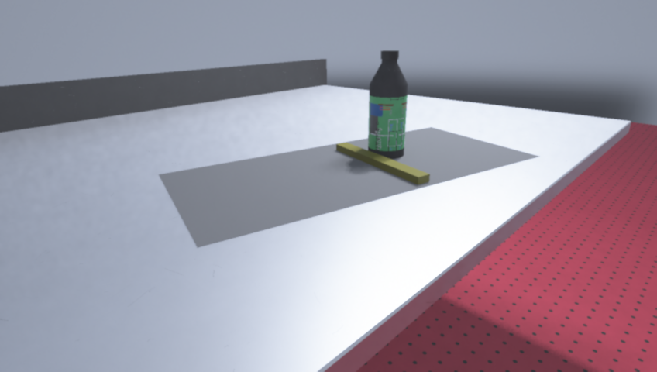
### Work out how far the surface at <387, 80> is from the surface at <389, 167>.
14.4 cm

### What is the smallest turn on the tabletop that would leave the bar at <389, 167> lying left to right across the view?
58 deg

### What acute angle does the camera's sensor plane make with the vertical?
22 deg

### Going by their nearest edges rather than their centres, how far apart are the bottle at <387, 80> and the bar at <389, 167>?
0.6 cm

